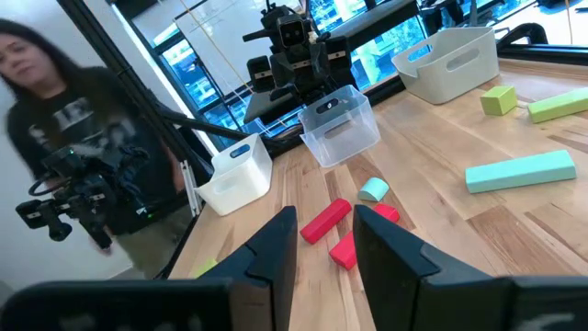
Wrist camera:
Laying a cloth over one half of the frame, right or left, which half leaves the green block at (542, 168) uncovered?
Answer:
left
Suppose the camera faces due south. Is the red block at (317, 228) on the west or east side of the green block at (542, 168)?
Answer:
east
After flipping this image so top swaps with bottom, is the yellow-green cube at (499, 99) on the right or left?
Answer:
right
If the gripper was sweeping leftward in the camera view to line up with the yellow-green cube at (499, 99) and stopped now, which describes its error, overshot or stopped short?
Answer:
overshot
